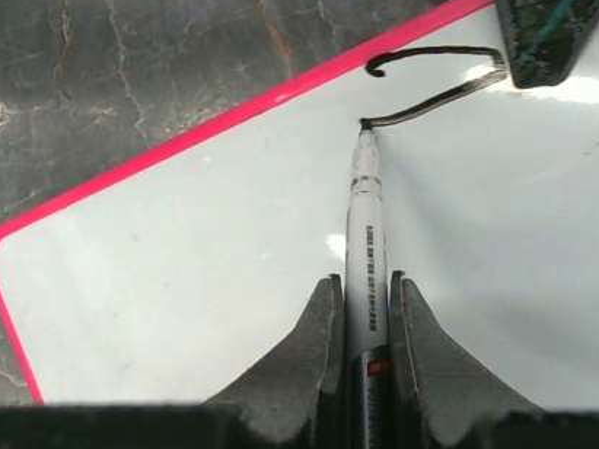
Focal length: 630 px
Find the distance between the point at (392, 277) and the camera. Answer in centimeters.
approximately 14.4 centimetres
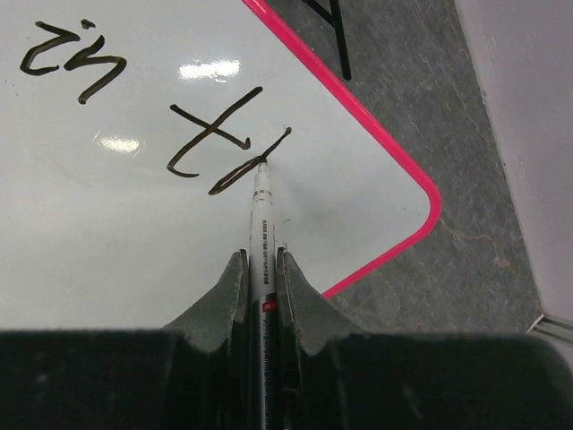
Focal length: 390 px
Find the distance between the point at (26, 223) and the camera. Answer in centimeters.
approximately 21.5 centimetres
